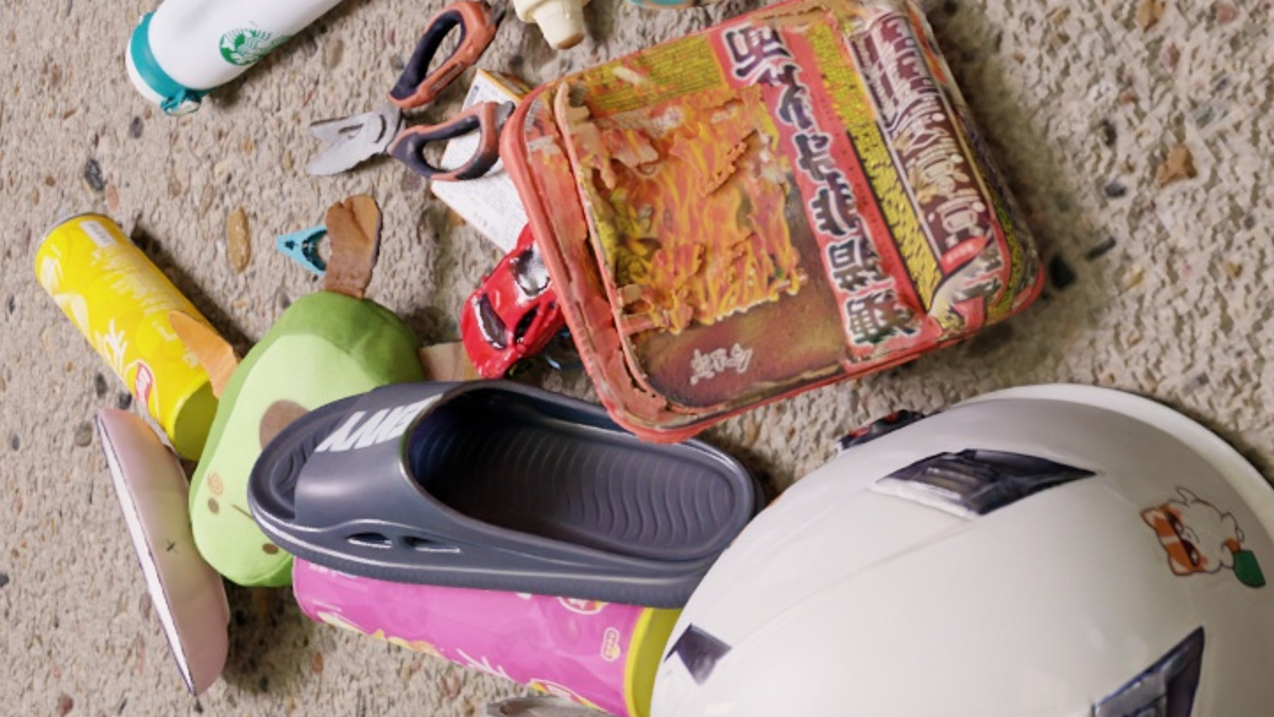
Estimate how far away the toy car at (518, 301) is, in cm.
81.5
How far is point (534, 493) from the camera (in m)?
0.729
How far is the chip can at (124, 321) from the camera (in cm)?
107.6
